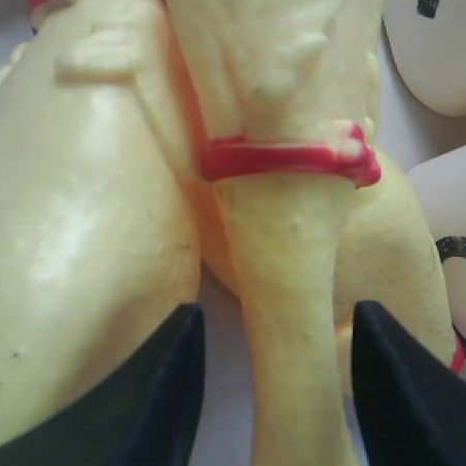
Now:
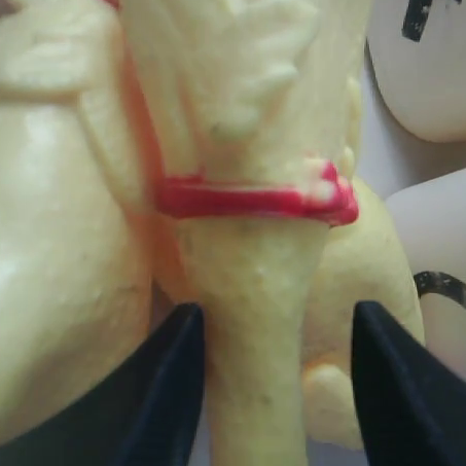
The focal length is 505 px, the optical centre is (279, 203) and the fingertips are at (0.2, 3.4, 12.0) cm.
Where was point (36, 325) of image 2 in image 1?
[114, 270]
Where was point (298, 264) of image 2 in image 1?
[330, 215]
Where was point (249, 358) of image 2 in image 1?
[289, 302]
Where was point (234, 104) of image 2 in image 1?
[273, 68]
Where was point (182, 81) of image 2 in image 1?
[225, 50]
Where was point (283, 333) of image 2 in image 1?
[319, 278]
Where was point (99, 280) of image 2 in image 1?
[161, 235]
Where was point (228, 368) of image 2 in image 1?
[271, 313]
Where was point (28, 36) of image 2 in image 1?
[86, 25]
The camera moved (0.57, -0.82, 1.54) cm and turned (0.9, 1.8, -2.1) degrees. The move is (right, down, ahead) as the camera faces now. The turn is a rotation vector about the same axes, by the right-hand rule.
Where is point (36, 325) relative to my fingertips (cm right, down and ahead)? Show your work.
In image 1: (114, 270)
Lens distortion: small
With the camera's turn undone = (114, 270) rotated by (-0.9, -1.8, 2.1) degrees = (93, 272)
Shift in x = 93 − 36 = 57 px
Pixels from centre = 93 − 279 = -186 px
Depth = (focal length × move right − pixels from centre × move ahead) / shift = (505 × 0.57 − (-186) × 1.54) / 57 = (287.85 − (-286.44)) / 57 = 574.29 / 57 = 10.1 cm
Right of the camera = (x − centre x) × depth / focal length = (36 − 279) × 10.1 / 505 = -4.9 cm
Down from the camera = (y − centre y) × depth / focal length = (325 − 203) × 10.1 / 505 = 2.4 cm
Offset = (right, down, depth) − fingertips = (-4.9, 2.4, 10.1) − (0.2, 3.4, 12.0) = (-5.1, -1.0, -1.9) cm
Would the fingertips close on that exact spot? no
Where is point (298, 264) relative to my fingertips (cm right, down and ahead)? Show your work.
In image 1: (330, 215)
Lens distortion: small
With the camera's turn undone = (330, 215) rotated by (-0.9, -1.8, 2.1) degrees = (313, 224)
Shift in y = 224 − 264 = -40 px
Pixels from centre = 224 − 203 = 21 px
Depth = (focal length × move down − pixels from centre × move ahead) / shift = (505 × (-0.82) − 21 × 1.54) / (-40) = (-414.1 − 32.34) / (-40) = -446.44 / (-40) = 11.2 cm
Right of the camera = (x − centre x) × depth / focal length = (298 − 279) × 11.2 / 505 = 0.4 cm
Down from the camera = (y − centre y) × depth / focal length = (264 − 203) × 11.2 / 505 = 1.4 cm
Offset = (right, down, depth) − fingertips = (0.4, 1.4, 11.2) − (0.2, 3.4, 12.0) = (0.2, -2.0, -0.8) cm
Would the fingertips close on that exact spot? no
